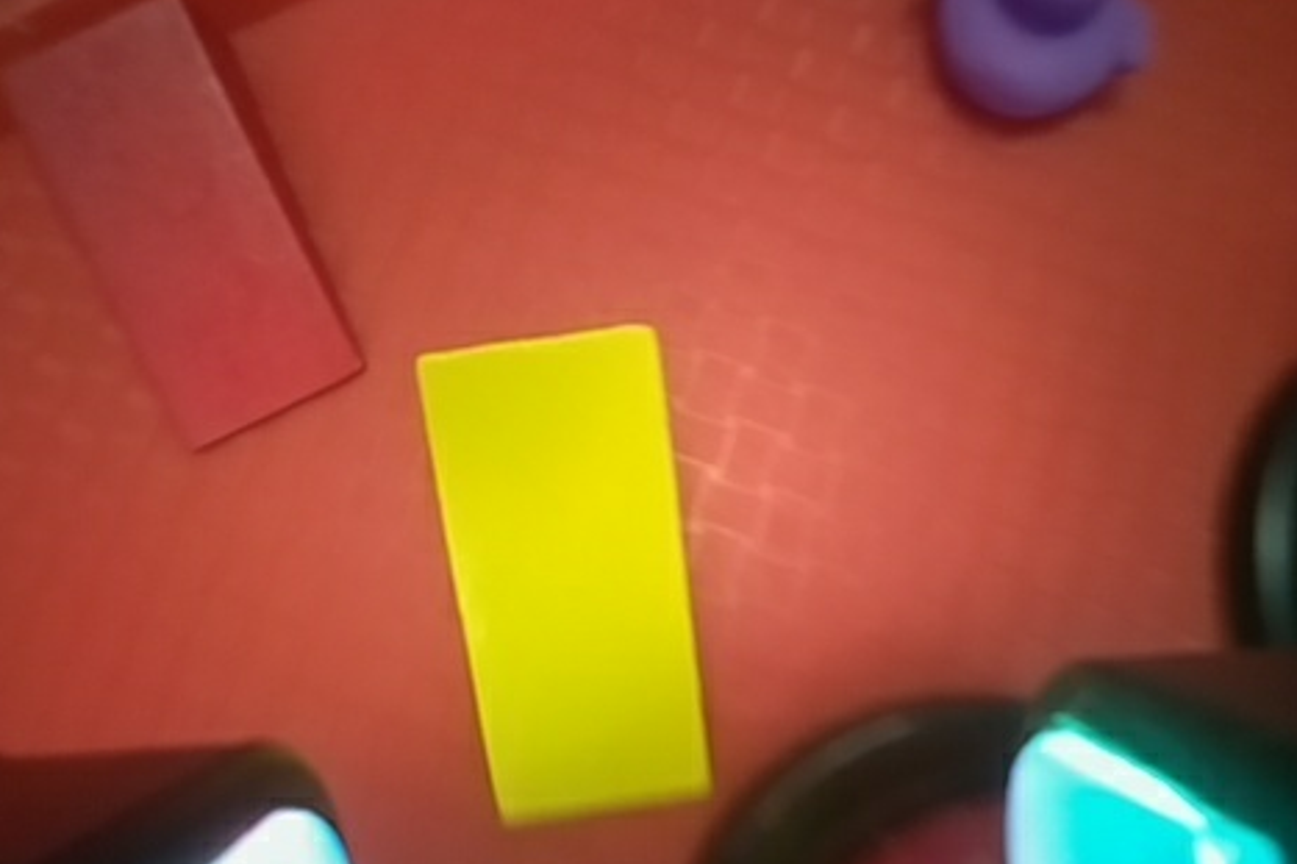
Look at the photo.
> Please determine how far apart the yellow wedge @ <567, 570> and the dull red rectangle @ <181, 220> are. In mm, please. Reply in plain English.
It's about 79 mm.
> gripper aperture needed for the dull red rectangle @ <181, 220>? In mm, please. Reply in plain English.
I'd say 29 mm.
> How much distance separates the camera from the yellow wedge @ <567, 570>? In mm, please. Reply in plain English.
That's 121 mm.
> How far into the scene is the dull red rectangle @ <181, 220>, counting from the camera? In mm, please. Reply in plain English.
Approximately 133 mm.
